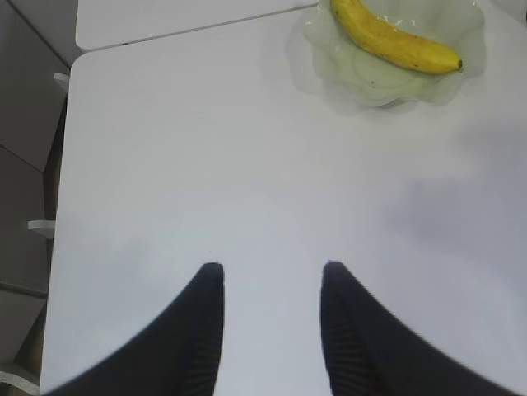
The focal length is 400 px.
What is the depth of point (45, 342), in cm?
46.8
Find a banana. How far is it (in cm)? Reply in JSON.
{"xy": [391, 40], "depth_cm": 52.6}
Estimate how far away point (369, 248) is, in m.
0.452
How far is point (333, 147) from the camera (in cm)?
50.9
